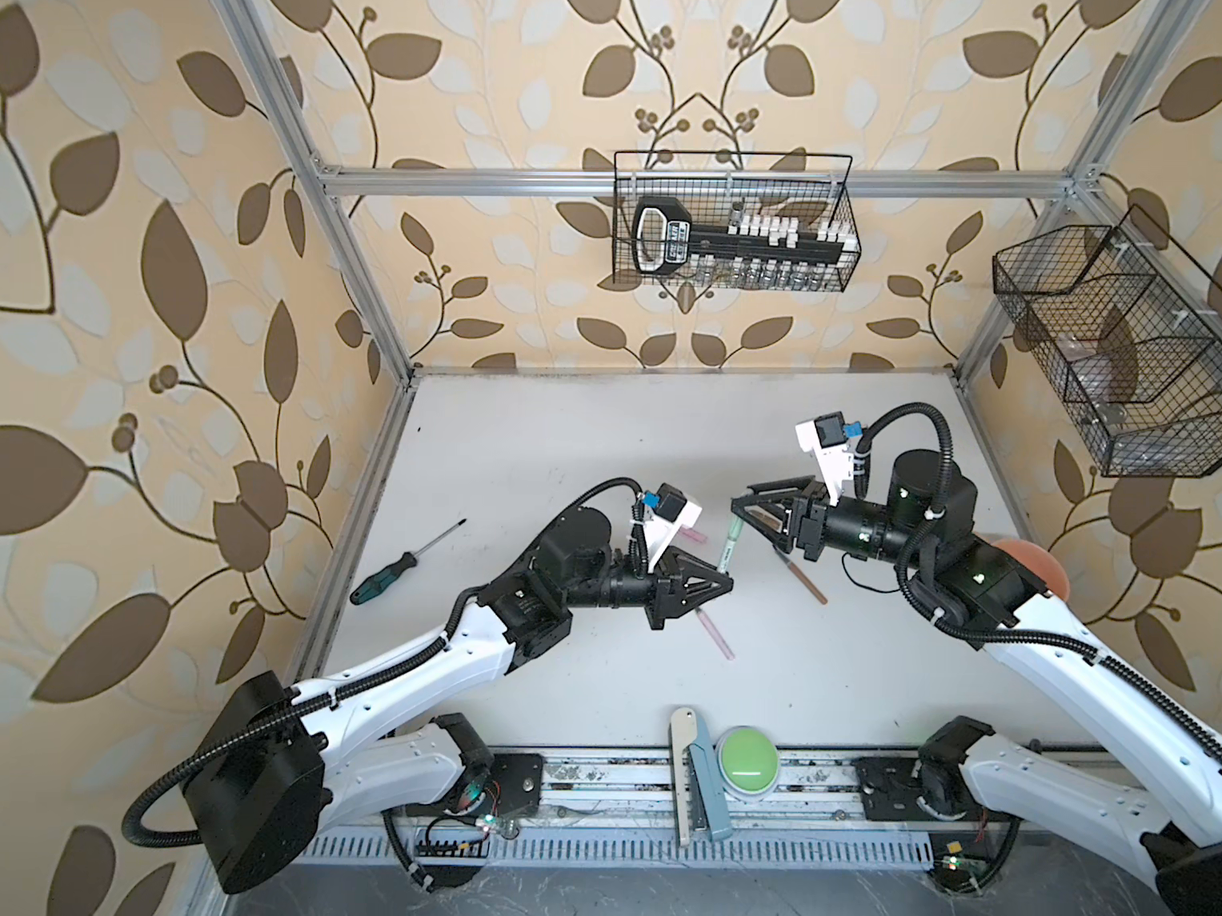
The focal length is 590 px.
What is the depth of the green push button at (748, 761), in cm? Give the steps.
Physical size ≈ 7.7 cm
Opposite edges: (718, 761), (778, 761)
Size in the image = 778 - 718 = 60 px
Depth = focal length * physical size / size in the image = 590 * 7.7 / 60 = 75.7 cm
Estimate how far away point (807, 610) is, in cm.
91.3
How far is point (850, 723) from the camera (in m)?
0.804
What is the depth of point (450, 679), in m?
0.509
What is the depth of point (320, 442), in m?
0.985
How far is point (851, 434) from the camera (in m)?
0.599
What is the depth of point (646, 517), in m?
0.642
